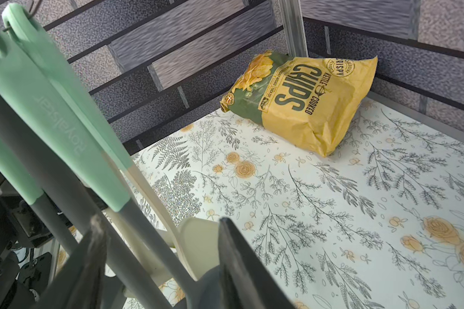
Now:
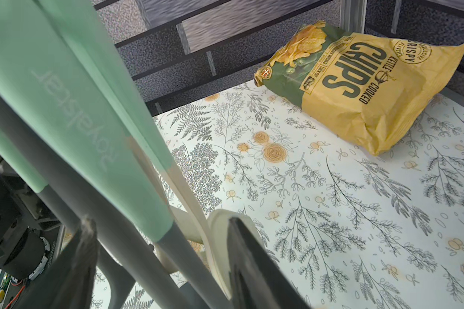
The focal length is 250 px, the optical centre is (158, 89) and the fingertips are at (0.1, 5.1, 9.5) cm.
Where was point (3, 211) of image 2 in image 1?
[1, 230]
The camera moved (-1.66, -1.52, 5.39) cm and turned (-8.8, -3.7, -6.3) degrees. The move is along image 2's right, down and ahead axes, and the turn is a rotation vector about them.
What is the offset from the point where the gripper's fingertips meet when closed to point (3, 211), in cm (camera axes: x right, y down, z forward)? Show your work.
In image 1: (1, 230)
Lens distortion: small
Without the rotation = (1, 230) rotated by (8.8, 3.7, 6.3) degrees = (21, 164)
Disparity in y = 164 - 211 = -47 px
Pixels from centre = 164 - 89 = 75 px
Depth = (focal length * move down - pixels from centre * move ahead) / disparity = (250 * (-1.52) - 75 * 5.39) / (-47) = (-380 - 404.25) / (-47) = -784.25 / (-47) = 16.7 cm
Right of the camera ~ -10.4 cm
Down from the camera ~ 7.6 cm
Offset = (right, down, depth) - fingertips = (-10.4, 7.6, 16.7) - (0.1, 5.1, 9.5) = (-10.5, 2.5, 7.2) cm
Between the fingers? no
